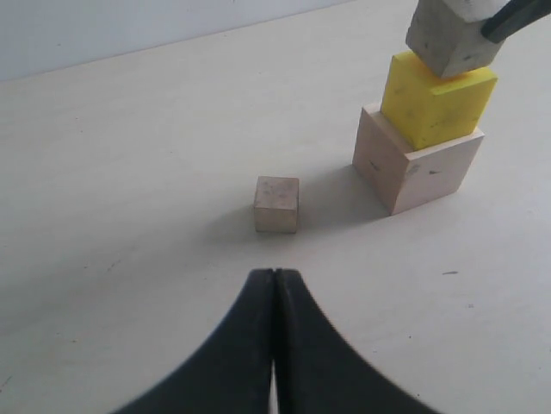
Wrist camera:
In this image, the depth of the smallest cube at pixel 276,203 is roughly 15.2 inches.
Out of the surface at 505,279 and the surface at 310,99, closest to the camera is the surface at 505,279.
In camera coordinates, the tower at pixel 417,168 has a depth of 14.9 inches.
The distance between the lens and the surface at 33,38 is 22.2 inches.
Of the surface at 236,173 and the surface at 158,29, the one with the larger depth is the surface at 158,29.
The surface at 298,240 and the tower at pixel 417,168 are 5.0 inches apart.
